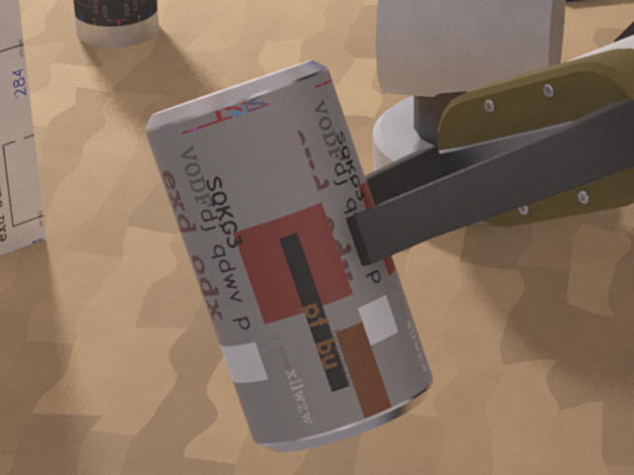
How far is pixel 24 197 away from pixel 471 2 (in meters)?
0.26

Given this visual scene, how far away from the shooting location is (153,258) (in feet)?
3.44

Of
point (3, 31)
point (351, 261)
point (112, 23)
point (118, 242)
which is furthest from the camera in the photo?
point (112, 23)

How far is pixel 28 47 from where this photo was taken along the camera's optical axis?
4.250 feet

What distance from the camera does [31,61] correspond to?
1.28m

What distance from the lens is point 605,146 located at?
67.9 cm

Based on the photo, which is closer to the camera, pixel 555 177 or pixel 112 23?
pixel 555 177

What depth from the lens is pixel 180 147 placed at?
64.1cm

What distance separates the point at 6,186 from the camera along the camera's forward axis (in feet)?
3.41

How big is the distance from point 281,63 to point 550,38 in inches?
11.00

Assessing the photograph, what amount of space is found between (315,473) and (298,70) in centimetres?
28.5

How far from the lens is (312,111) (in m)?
0.64

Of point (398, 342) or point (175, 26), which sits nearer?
point (398, 342)

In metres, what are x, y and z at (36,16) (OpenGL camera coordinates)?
(-0.193, 0.152, -1.341)

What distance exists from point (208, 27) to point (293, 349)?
2.302 ft

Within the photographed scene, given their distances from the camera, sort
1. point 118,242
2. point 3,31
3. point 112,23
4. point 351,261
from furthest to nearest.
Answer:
1. point 112,23
2. point 118,242
3. point 3,31
4. point 351,261

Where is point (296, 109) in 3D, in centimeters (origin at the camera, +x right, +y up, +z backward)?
(-0.7, 4.2, -63.8)

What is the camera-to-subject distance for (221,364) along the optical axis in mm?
958

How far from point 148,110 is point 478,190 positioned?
0.57m

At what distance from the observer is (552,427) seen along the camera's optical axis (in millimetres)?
904

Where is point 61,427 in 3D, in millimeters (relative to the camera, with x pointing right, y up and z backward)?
(-120, -89, -916)

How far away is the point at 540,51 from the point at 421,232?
38.9 cm

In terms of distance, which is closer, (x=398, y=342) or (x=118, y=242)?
(x=398, y=342)
